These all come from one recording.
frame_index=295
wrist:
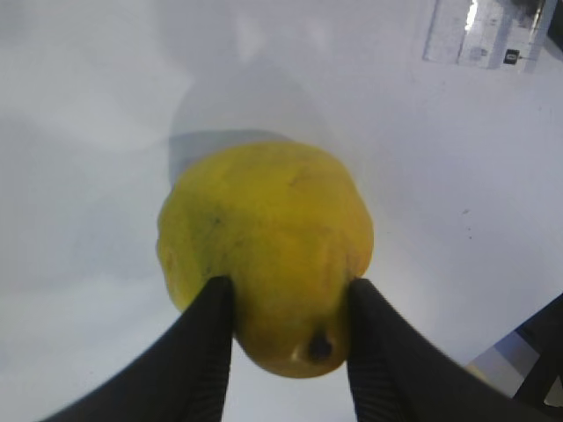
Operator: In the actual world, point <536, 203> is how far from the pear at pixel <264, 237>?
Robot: 14.1 cm.
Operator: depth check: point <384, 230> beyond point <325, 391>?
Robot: No.
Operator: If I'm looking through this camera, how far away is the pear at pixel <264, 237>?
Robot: 11.0 cm.
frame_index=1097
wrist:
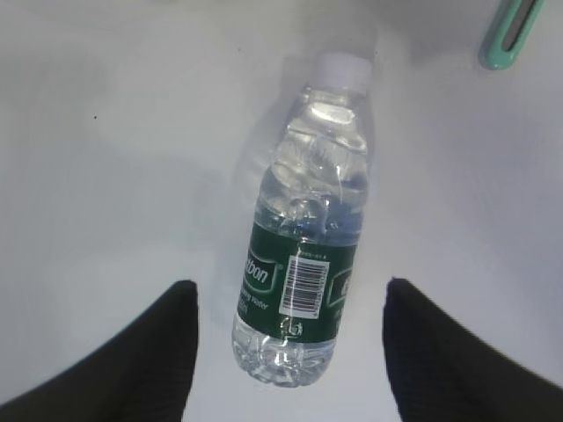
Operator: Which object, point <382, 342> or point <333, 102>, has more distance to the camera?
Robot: Point <382, 342>.
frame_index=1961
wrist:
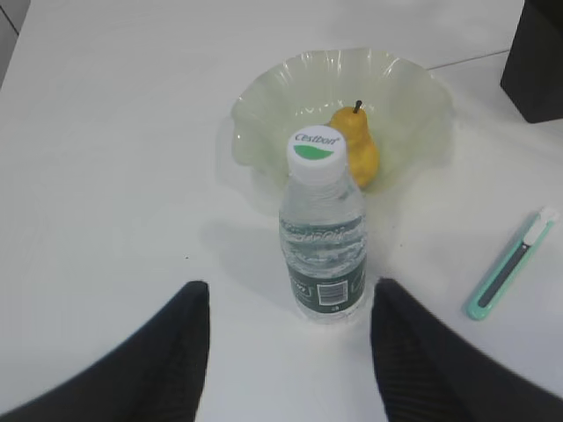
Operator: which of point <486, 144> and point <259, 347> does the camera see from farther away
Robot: Point <486, 144>.
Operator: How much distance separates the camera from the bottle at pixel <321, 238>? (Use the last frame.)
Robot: 26.0 cm.
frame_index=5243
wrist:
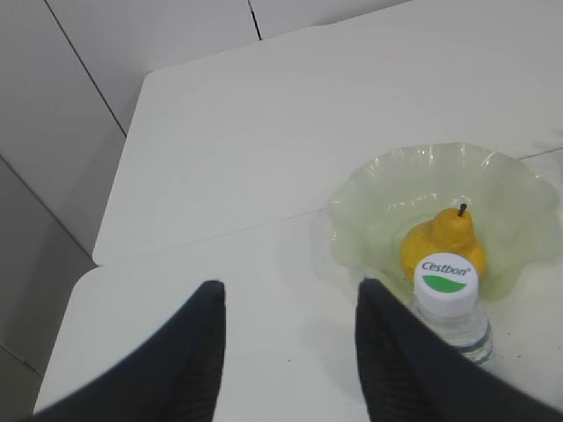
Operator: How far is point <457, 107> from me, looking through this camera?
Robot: 63.5 cm.
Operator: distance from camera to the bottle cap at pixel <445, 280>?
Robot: 22.7 cm.
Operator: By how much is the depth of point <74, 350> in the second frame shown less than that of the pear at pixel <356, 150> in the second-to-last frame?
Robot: 6.7 cm.
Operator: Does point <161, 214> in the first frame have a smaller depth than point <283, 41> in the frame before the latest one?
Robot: Yes.
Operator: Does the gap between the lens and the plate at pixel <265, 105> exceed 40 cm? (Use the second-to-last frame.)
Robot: Yes.
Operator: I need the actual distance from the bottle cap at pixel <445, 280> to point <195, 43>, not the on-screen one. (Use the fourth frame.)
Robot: 89.8 cm.
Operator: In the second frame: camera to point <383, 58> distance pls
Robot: 25.4 cm.
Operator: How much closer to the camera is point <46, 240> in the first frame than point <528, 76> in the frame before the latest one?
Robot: 27.0 cm.
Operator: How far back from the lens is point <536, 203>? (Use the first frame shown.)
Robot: 19.1 cm.
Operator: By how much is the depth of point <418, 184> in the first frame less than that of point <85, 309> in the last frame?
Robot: 33.7 cm.
